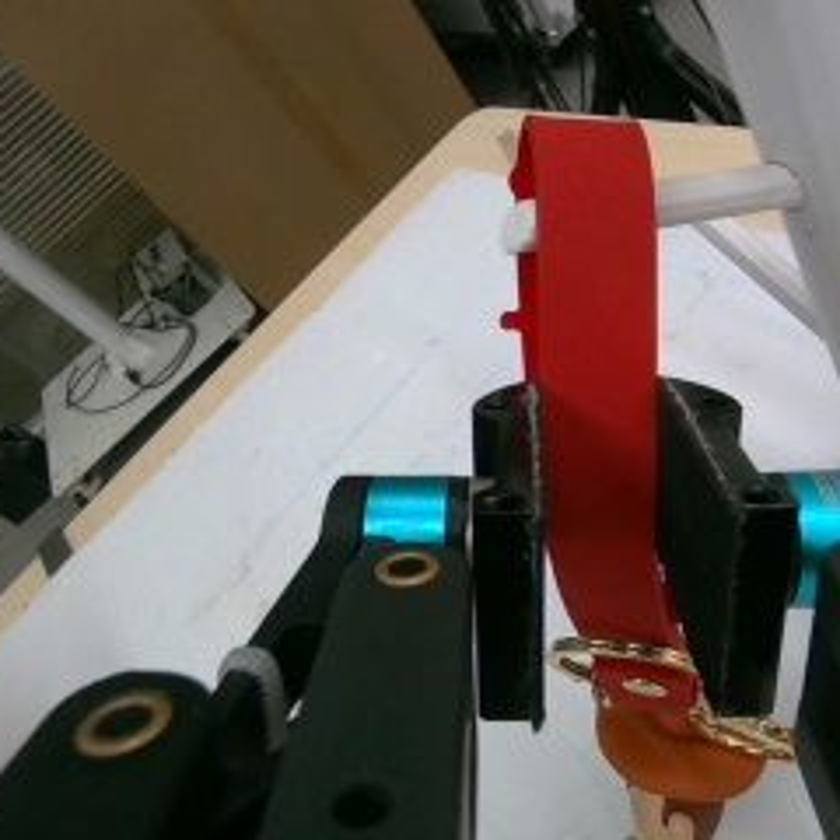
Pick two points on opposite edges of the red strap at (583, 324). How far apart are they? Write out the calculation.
Real size ≈ 7.3 cm
Endpoints: (571, 121), (602, 639)
Size in pixels = √((602 − 571)² + (639 − 121)²) = 519 px
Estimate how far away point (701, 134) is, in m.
0.412
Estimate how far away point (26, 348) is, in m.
2.264
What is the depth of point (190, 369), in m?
1.804
